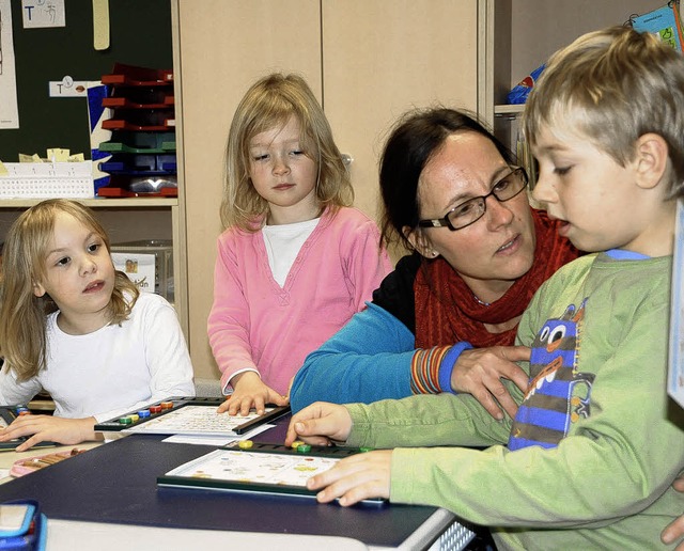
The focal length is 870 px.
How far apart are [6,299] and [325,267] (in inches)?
28.5

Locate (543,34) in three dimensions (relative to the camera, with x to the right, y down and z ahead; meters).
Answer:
(0.68, -0.81, 2.93)

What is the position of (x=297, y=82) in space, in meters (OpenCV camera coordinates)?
(-0.11, -0.50, 2.24)

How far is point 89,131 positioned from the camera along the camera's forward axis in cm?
341

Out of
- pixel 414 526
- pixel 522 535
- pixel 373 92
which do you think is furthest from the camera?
pixel 373 92

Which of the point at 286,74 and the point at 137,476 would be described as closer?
the point at 137,476

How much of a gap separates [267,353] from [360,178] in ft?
2.83

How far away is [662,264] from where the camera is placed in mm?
938

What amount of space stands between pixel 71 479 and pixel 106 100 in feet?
6.96

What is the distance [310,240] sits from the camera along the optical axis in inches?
82.9

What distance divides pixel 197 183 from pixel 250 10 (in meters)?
0.59

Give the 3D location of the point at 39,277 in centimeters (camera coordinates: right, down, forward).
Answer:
(-66, 0, 191)

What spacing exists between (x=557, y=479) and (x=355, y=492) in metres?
0.21

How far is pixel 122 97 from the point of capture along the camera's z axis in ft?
9.75

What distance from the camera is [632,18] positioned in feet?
8.29

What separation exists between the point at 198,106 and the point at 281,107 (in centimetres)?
92

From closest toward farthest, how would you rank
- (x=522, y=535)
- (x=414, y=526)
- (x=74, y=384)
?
(x=414, y=526)
(x=522, y=535)
(x=74, y=384)

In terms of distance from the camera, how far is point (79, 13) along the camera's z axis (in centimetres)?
338

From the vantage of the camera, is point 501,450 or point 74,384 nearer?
point 501,450

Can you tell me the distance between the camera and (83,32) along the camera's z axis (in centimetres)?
339

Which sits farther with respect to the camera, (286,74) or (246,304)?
(286,74)

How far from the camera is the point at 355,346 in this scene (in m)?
1.52

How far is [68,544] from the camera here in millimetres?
853
